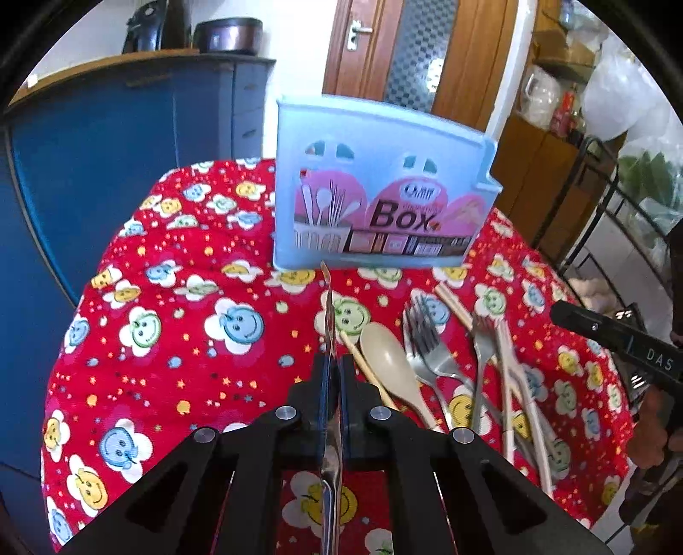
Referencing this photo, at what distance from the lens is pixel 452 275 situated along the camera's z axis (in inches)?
9.19

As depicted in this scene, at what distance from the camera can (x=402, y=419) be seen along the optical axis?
0.075 metres

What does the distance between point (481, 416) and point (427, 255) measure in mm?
143

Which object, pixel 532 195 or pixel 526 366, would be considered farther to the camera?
pixel 532 195

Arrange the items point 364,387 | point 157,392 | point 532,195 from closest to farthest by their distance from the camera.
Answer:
point 364,387, point 157,392, point 532,195

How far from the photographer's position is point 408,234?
0.204 m

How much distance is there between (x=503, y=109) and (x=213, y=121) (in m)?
1.356

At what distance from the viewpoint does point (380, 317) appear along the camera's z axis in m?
0.187

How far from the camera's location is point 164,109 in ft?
1.421

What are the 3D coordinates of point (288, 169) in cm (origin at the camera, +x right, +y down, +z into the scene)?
(-3.1, -8.1, 15.9)

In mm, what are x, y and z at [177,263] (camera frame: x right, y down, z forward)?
(-148, -27, 213)

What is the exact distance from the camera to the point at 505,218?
1.250 feet

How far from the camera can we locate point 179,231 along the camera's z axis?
0.233 m

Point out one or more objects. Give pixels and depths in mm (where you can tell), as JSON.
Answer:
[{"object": "beige spoon", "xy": [391, 363], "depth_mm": 163}, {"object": "metal fork", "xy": [425, 342], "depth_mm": 183}, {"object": "table knife", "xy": [328, 308]}]

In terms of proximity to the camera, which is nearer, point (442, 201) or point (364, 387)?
point (364, 387)

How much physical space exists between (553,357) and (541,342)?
0.071 feet

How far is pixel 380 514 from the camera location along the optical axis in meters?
0.102

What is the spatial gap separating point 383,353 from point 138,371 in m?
0.165
